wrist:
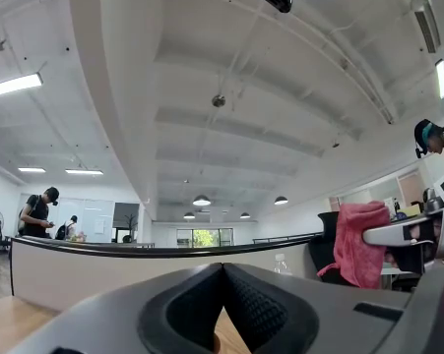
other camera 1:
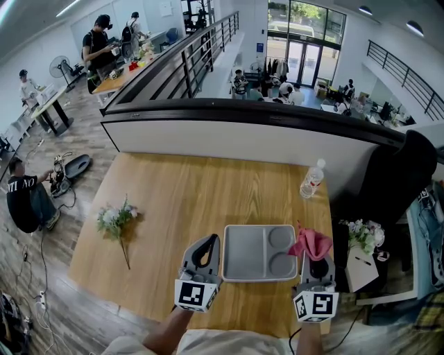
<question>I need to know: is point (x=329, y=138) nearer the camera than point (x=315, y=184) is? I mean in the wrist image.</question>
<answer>yes</answer>
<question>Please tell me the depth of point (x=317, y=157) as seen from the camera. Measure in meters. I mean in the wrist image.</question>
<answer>4.64 meters</answer>
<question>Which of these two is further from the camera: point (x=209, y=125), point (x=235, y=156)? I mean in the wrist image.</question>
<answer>point (x=235, y=156)</answer>
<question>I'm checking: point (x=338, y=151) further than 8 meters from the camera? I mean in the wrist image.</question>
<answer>no</answer>
